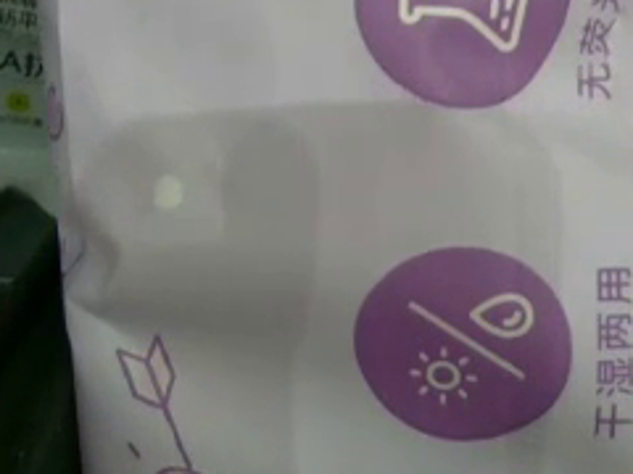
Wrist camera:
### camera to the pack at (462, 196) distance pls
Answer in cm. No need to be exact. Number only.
8

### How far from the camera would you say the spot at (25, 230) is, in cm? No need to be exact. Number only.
34

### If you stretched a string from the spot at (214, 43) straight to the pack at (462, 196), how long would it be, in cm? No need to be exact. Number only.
3

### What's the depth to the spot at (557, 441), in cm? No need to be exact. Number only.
9

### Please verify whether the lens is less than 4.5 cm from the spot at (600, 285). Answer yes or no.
No

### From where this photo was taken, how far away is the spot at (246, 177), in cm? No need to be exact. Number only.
8

